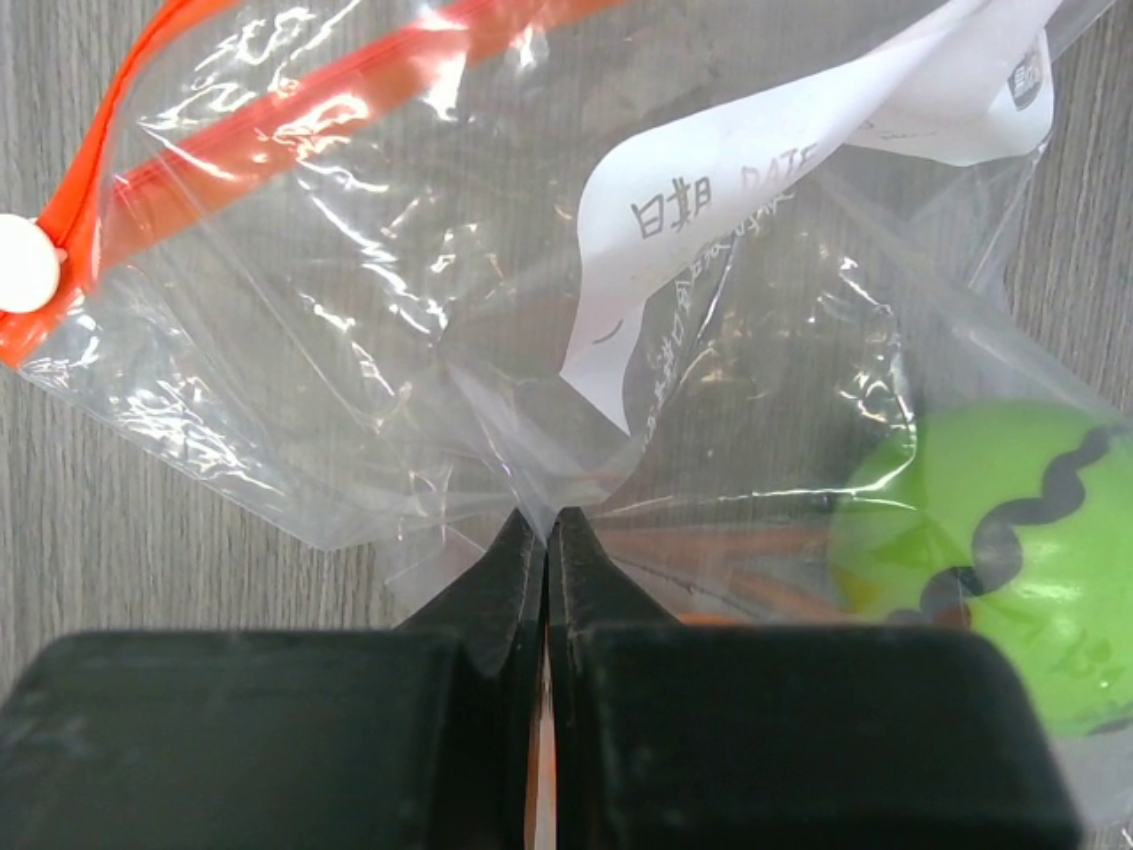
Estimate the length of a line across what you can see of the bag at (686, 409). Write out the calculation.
Real size ≈ 30.4 cm
Edges: (87, 409), (1110, 409)
Size in the image = 1110 − 87 = 1023 px
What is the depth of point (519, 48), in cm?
18.9
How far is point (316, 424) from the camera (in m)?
0.196
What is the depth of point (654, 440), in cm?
20.6
